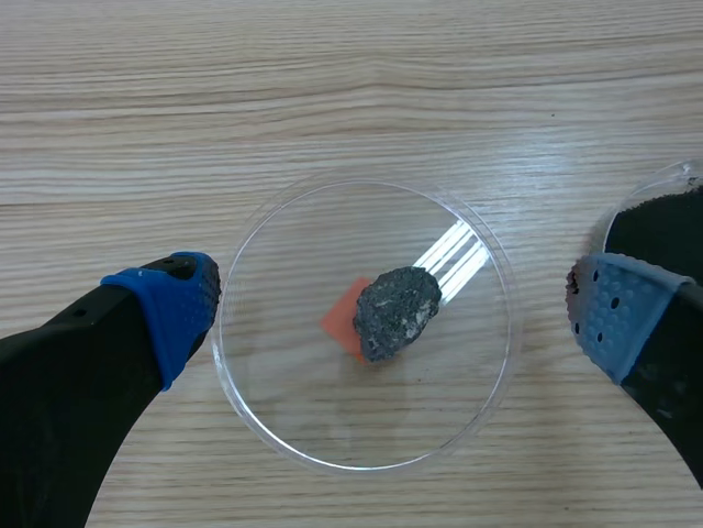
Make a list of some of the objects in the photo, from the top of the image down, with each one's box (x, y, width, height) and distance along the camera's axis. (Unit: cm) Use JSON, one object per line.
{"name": "clear container", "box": [589, 160, 114, 93], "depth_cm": 15.4}
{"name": "clear petri dish", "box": [212, 176, 310, 298], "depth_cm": 13.4}
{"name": "black granular material", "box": [606, 186, 97, 98], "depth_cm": 14.6}
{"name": "dark gray rock", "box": [354, 266, 88, 96], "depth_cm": 12.7}
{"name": "orange paper square", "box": [320, 277, 52, 86], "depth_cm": 14.1}

